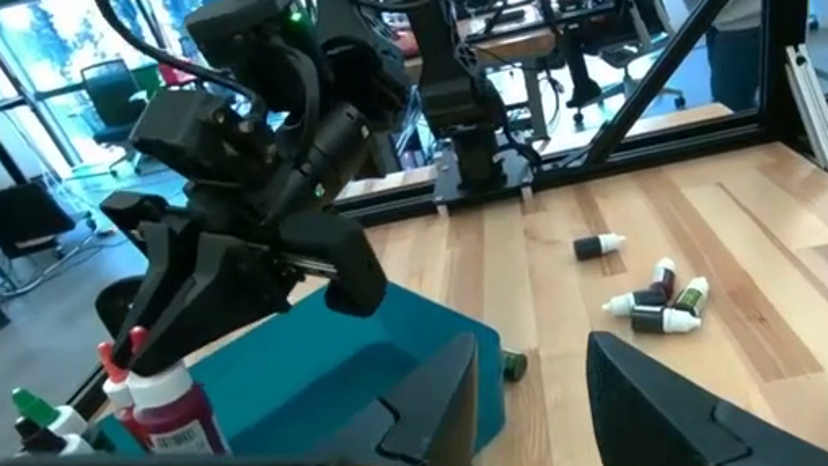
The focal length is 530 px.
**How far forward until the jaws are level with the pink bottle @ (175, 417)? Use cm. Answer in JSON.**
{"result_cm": 13.3}

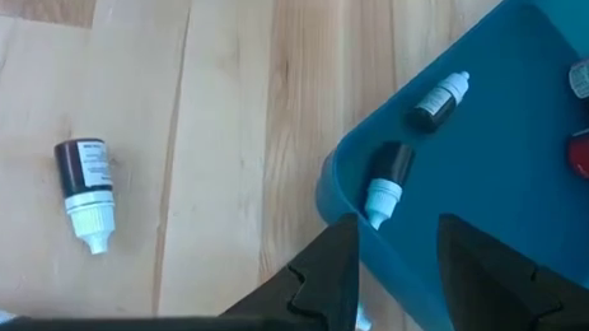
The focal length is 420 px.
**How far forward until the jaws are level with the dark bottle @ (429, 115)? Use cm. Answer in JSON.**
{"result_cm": 12.8}

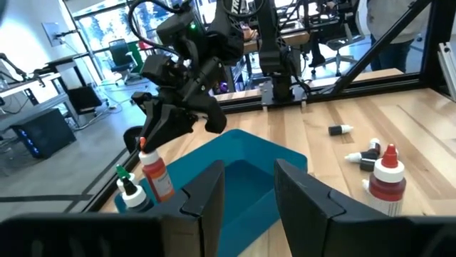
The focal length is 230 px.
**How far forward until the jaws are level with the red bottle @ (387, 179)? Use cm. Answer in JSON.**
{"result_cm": 11.6}

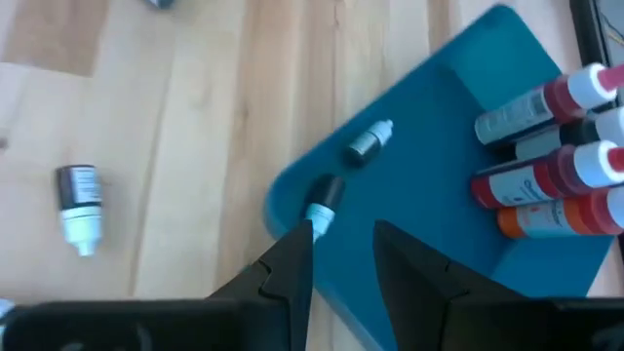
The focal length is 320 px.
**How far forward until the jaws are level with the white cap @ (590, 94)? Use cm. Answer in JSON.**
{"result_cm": 12.1}

